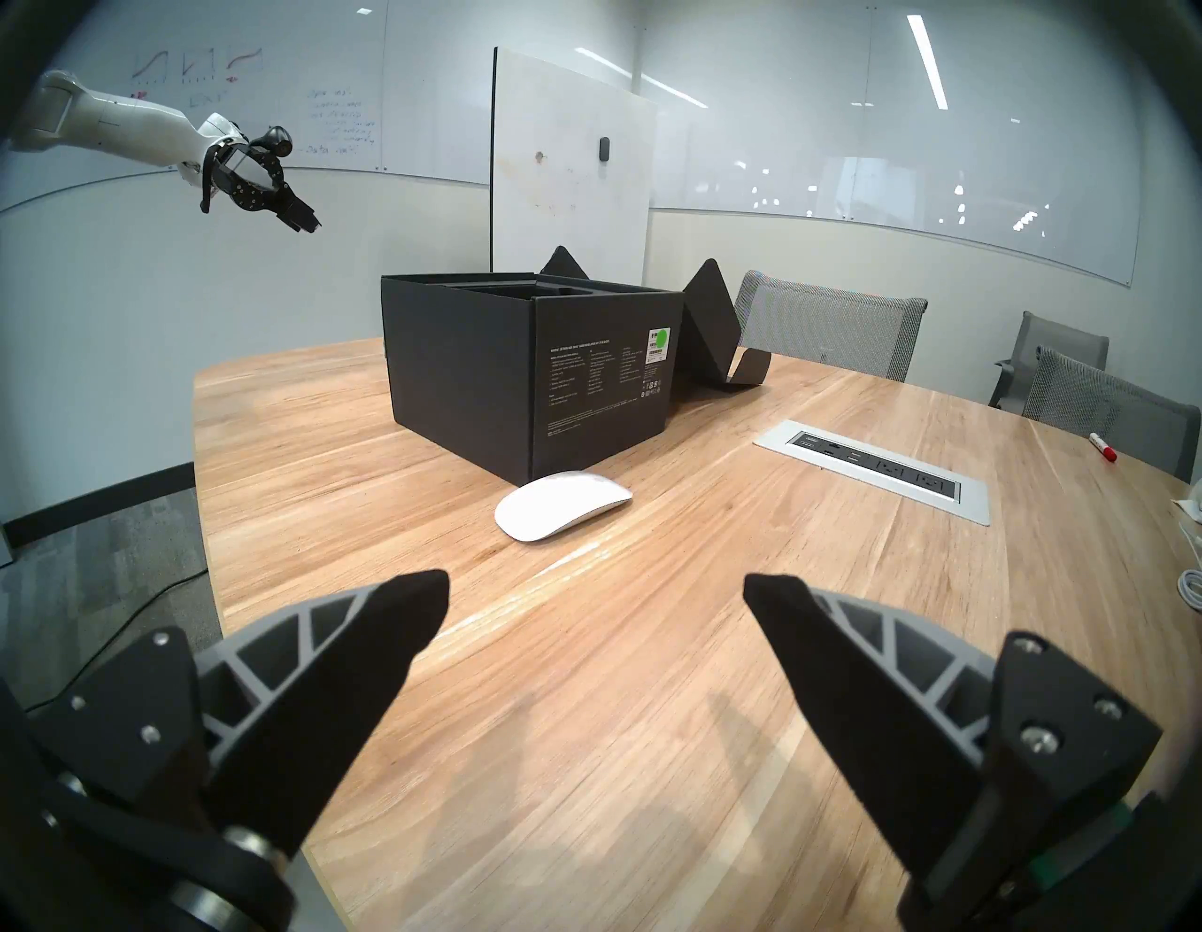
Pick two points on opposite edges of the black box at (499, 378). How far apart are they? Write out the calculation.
Real size ~ 29.4 cm
Edge pixels: (389, 380), (671, 377)
Size in the image = sqrt((671 - 389)**2 + (380 - 377)**2) = 282 px
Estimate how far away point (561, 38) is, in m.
2.19
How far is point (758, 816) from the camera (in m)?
0.16
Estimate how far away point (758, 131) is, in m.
2.33
